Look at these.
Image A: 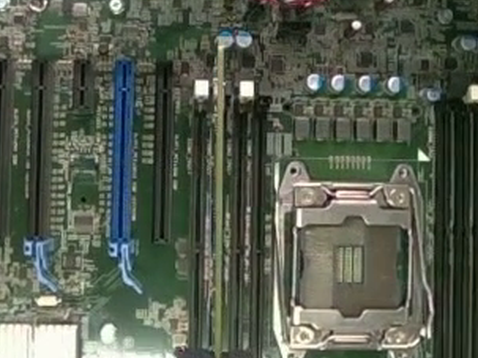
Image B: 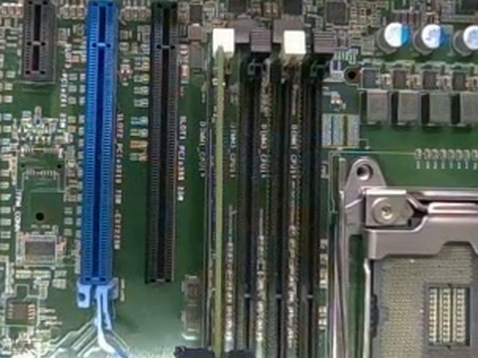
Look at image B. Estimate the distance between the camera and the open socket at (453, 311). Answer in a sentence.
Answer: It's about 21.5 centimeters away.
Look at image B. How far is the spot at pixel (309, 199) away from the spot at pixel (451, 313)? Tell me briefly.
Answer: Around 6.0 centimeters.
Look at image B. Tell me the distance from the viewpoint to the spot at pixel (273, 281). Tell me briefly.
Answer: 20.9 centimeters, roughly.
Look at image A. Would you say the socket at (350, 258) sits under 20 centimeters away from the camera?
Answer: no
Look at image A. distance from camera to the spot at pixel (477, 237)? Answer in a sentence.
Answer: The spot at pixel (477, 237) sits about 33.0 centimeters away.
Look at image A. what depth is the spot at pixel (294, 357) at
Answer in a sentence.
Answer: It's roughly 32.5 centimeters from the lens.
